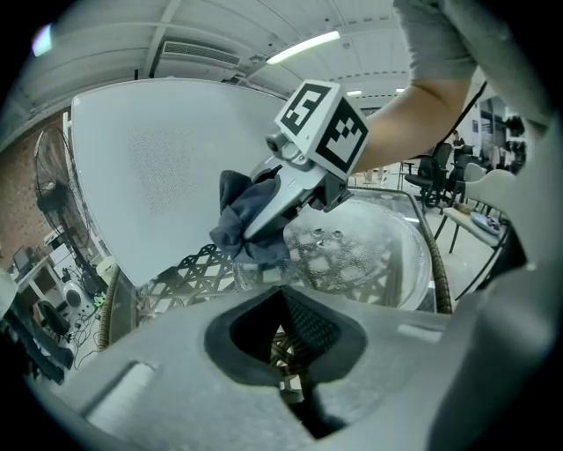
So is pixel (234,224) further from the camera than 300 mm, would you say? Reply YES or NO.
NO.
Estimate the distance from the camera to pixel (284,138). Tell me briefly.
The camera sees pixel (284,138) at a depth of 130 mm.
What's the z-distance of pixel (229,243) from the camera? Tell me briefly.
The z-distance from the camera to pixel (229,243) is 154 mm.
Going by depth from the camera, is pixel (333,186) the nearer one relative to pixel (253,232)? Reply YES or NO.
YES.
I want to know how far pixel (277,133) is from the camera. Tell me briefly.
The camera is separated from pixel (277,133) by 128 mm.
From the camera, how far is pixel (339,191)? Tell me briefly.
Pixel (339,191) has a depth from the camera of 147 mm.
